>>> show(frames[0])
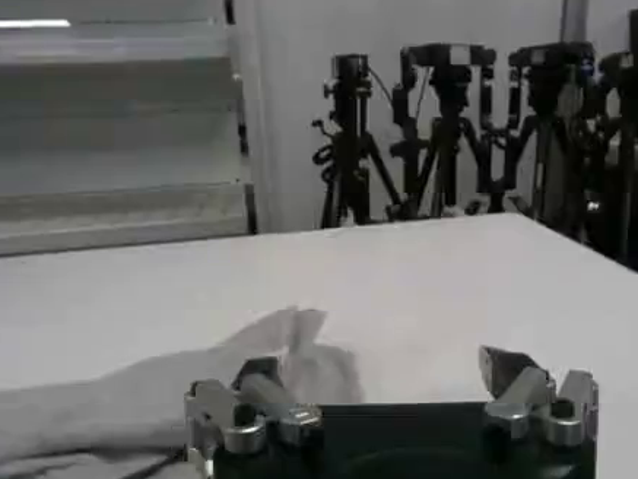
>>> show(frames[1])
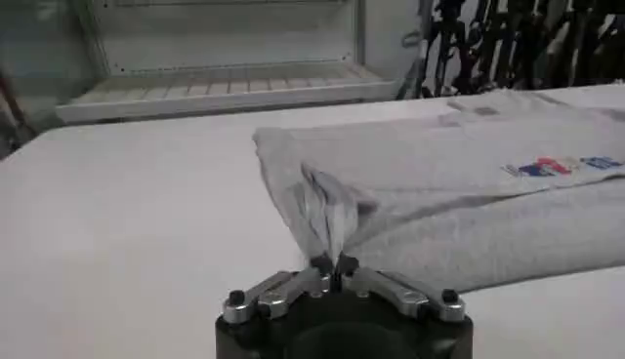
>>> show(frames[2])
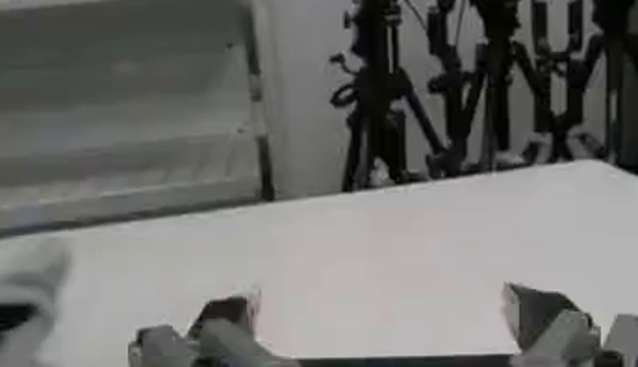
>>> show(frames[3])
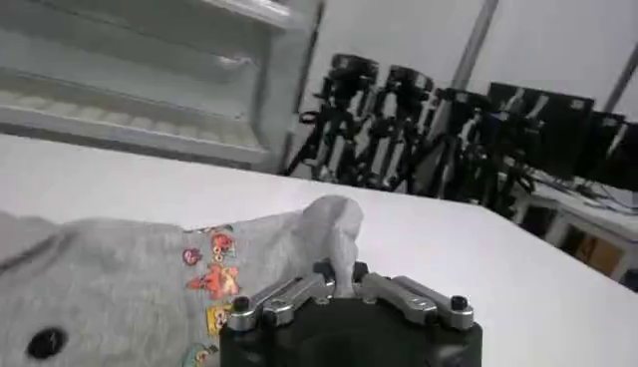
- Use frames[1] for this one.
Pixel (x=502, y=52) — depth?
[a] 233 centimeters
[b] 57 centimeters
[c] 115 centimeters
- c
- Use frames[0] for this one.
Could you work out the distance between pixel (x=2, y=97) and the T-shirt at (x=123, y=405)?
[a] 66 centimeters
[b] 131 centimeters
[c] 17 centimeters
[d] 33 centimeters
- b
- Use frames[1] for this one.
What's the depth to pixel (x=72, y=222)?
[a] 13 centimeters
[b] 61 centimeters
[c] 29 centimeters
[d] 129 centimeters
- c
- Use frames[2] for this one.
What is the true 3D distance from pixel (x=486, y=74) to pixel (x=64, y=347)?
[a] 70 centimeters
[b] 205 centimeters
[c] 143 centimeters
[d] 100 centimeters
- d
